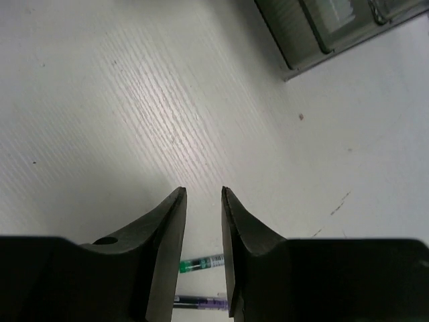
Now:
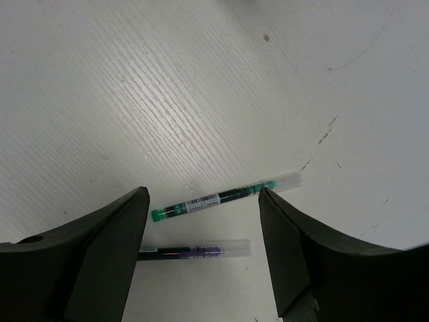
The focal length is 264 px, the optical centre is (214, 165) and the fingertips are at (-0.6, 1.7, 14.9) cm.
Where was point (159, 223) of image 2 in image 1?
[184, 274]
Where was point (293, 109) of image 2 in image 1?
[314, 182]
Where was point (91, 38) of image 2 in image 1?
[151, 100]
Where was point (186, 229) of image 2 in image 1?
[206, 282]
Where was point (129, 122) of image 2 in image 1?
[172, 180]
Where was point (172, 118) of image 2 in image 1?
[209, 180]
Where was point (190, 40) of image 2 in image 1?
[235, 112]
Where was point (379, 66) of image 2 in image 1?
[391, 151]
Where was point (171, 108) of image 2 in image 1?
[210, 171]
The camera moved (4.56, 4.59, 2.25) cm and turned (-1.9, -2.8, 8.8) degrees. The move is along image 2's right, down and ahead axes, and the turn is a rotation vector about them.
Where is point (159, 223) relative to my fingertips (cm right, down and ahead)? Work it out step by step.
Same point in image 1: (184, 274)
Lens distortion: small
With the camera's turn undone = (184, 274) rotated by (1.9, 2.8, -8.8) degrees = (213, 266)
Disparity in x = 213 - 159 = 54 px
Pixels from centre = 213 - 214 = -1 px
Depth = (focal length * move right - pixels from centre * move ahead) / disparity = (264 * 4.56 - (-1) * 2.25) / 54 = (1203.84 - (-2.25)) / 54 = 1206.09 / 54 = 22.3 cm
Right of the camera = (x - centre x) * depth / focal length = (159 - 214) * 22.3 / 264 = -4.6 cm
Down from the camera = (y - centre y) * depth / focal length = (223 - 165) * 22.3 / 264 = 4.9 cm
Offset = (right, down, depth) - fingertips = (-4.6, 4.9, 22.3) - (-0.6, 1.7, 14.9) = (-4.0, 3.2, 7.4) cm
Would closing now pinch that exact spot? no
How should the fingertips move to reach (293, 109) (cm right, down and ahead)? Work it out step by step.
Same point in image 1: (314, 182)
Lens distortion: small
With the camera's turn undone = (314, 182) rotated by (1.9, 2.8, -8.8) degrees = (330, 157)
Disparity in y = 157 - 109 = 48 px
Pixels from centre = 157 - 165 = -8 px
Depth = (focal length * move down - pixels from centre * move ahead) / disparity = (264 * 4.59 - (-8) * 2.25) / 48 = (1211.76 - (-18)) / 48 = 1229.76 / 48 = 25.6 cm
Right of the camera = (x - centre x) * depth / focal length = (293 - 214) * 25.6 / 264 = 7.7 cm
Down from the camera = (y - centre y) * depth / focal length = (109 - 165) * 25.6 / 264 = -5.4 cm
Offset = (right, down, depth) - fingertips = (7.7, -5.4, 25.6) - (-0.6, 1.7, 14.9) = (8.3, -7.1, 10.7) cm
Would closing now pinch that exact spot? no
